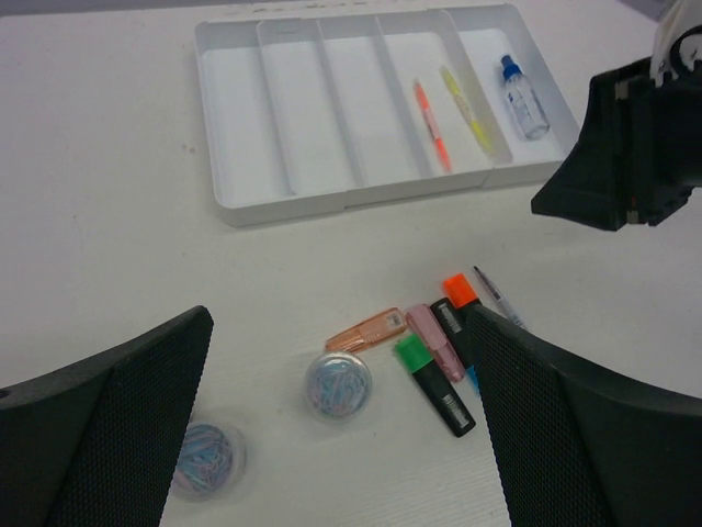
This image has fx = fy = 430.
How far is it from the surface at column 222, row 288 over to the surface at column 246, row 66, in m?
The segment joining the surface at column 222, row 288 and the surface at column 246, row 66 has a length of 0.299 m.
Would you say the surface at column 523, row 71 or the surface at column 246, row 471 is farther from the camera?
From the camera's viewpoint, the farther of the surface at column 523, row 71 and the surface at column 246, row 471 is the surface at column 523, row 71.
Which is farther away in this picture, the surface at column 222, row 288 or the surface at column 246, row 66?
Of the surface at column 222, row 288 and the surface at column 246, row 66, the one sitting further away is the surface at column 246, row 66.
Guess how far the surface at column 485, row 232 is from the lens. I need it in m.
In camera coordinates, the surface at column 485, row 232 has a depth of 0.497 m.
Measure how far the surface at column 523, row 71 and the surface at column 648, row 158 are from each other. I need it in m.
As the crow flies, the surface at column 523, row 71 to the surface at column 648, row 158 is 0.412 m.
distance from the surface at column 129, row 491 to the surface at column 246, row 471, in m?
The straight-line distance between the surface at column 129, row 491 and the surface at column 246, row 471 is 0.311 m.
